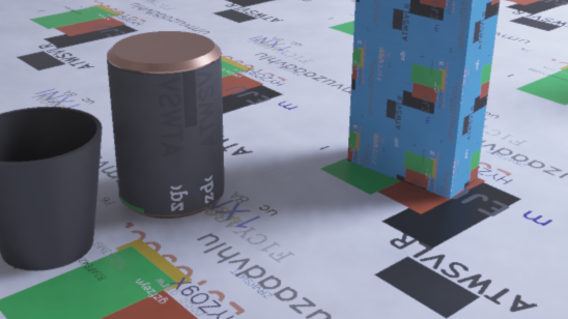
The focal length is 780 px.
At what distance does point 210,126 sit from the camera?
0.508 m

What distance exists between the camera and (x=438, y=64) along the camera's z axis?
52.0 centimetres

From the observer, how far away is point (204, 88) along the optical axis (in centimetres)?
49.2

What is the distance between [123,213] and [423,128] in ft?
0.702

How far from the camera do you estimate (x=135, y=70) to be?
47.5cm

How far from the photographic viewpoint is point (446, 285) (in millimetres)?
462

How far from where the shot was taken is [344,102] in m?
0.709

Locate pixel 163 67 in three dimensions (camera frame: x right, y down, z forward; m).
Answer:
(-0.074, -0.056, 0.474)

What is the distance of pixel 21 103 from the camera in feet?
2.296

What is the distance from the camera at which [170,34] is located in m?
0.526

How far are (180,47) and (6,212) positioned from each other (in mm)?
150

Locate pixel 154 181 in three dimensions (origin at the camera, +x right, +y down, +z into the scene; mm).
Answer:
(-84, 14, 508)

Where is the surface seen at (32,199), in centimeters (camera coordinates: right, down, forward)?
(-14.1, 2.2, 43.8)

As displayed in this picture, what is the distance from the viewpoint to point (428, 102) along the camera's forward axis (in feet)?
1.756

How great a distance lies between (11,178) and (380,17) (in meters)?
0.265
